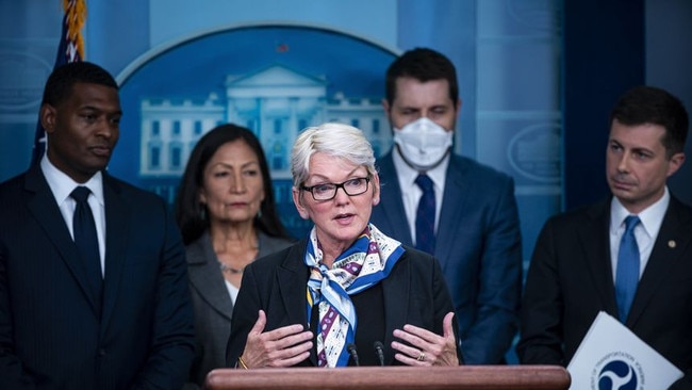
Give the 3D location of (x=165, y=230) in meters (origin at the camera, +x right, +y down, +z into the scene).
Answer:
(-0.69, 0.14, 8.84)

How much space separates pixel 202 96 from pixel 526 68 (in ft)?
5.10

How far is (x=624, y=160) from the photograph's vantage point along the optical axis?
9.01m

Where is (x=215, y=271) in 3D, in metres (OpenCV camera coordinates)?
(-0.53, 0.31, 9.46)

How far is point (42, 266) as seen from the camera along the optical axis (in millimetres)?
8234

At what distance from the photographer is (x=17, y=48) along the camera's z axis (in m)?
10.8

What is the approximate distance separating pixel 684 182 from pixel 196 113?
2331 mm

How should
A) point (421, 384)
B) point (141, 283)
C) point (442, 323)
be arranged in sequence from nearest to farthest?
point (421, 384), point (442, 323), point (141, 283)

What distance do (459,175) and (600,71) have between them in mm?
1445

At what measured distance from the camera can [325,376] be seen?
498 cm

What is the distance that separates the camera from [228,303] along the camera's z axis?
9.36 metres

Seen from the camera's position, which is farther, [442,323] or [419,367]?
[442,323]

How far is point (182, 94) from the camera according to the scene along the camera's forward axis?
435 inches

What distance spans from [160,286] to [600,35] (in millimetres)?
3106

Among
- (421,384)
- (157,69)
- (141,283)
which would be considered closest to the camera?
(421,384)

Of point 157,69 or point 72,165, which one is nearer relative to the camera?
point 72,165

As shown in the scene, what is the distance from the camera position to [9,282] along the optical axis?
8.16 m

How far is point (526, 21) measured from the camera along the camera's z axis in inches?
437

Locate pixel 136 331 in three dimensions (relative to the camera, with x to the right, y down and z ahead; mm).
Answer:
(-766, 501, 8492)

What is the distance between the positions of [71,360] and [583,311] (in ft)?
6.74

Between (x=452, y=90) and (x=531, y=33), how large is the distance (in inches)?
55.1

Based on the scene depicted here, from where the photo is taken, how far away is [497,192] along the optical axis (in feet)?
31.9

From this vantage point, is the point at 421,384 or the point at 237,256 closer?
the point at 421,384
